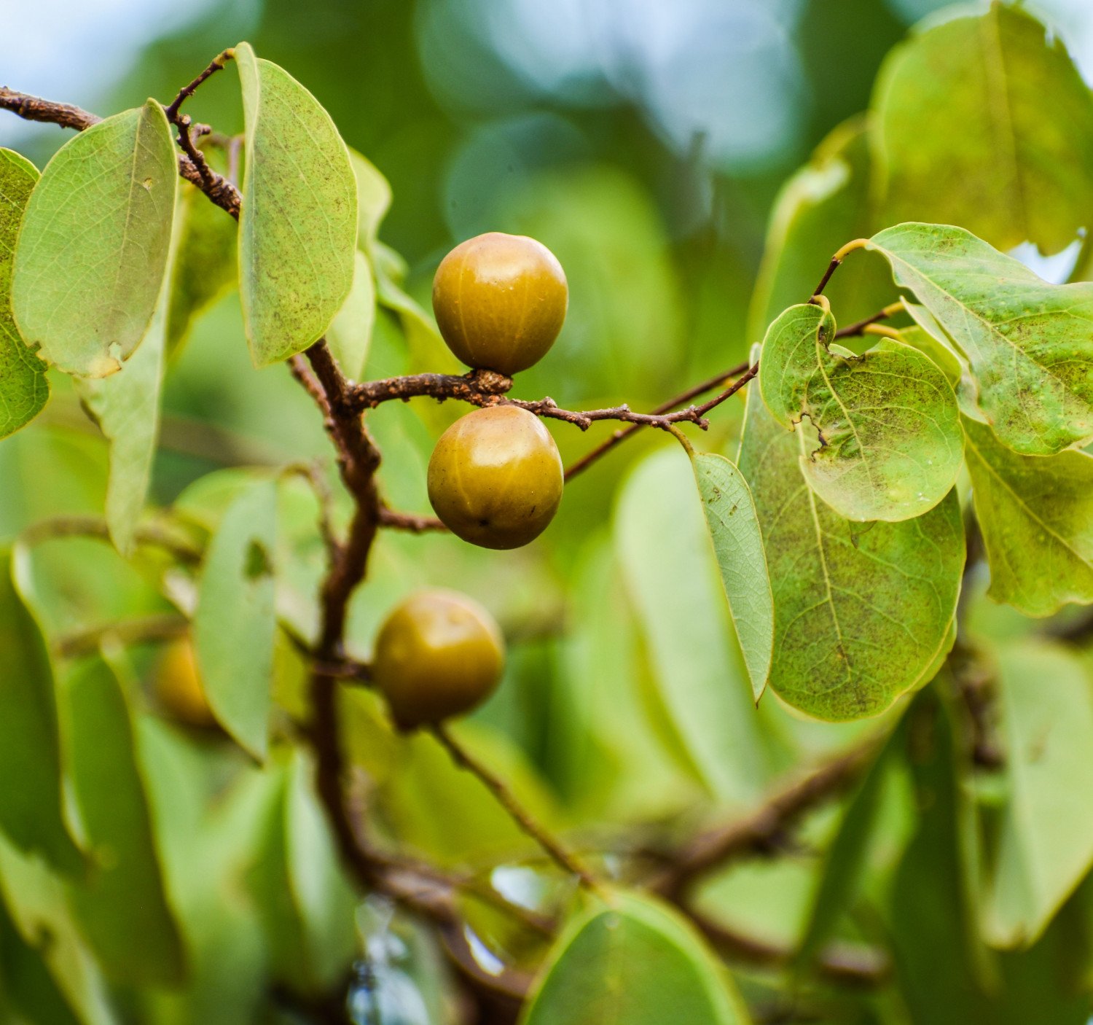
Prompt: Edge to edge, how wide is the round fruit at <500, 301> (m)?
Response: Looks like 0.024 m.

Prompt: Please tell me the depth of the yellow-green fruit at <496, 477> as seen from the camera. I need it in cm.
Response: Maybe 27.2 cm.

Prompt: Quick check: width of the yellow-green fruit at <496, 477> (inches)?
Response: The yellow-green fruit at <496, 477>: about 0.9 in.

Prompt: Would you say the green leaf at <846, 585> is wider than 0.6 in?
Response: yep

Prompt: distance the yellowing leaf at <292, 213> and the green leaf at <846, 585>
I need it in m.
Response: My estimate is 0.113 m.

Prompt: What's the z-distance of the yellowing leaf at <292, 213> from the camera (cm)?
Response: Looks like 26.8 cm.

